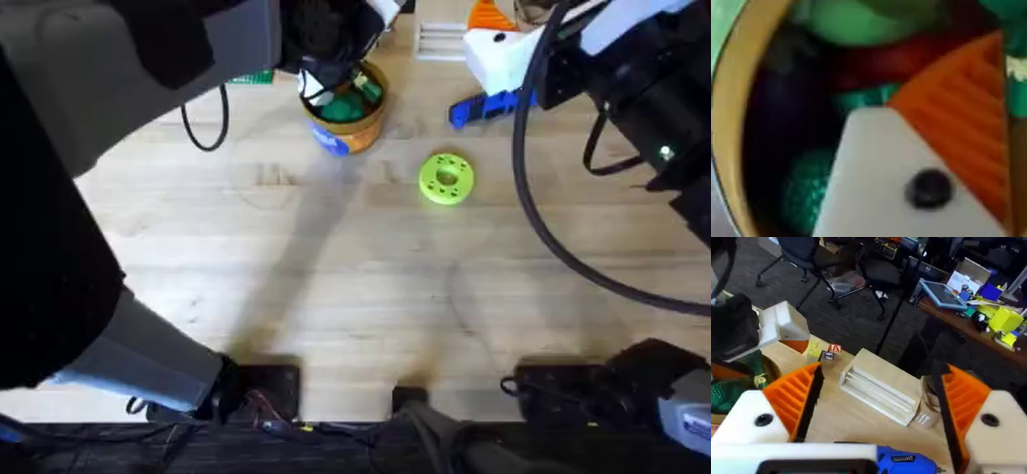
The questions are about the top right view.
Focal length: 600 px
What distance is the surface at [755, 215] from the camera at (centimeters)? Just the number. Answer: 18.7
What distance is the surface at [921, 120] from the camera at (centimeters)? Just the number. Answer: 13.8
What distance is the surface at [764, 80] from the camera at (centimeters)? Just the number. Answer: 18.9
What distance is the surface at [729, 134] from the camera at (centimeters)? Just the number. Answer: 15.3
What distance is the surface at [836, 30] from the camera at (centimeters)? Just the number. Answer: 18.5
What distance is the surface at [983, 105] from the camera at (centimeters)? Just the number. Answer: 14.4
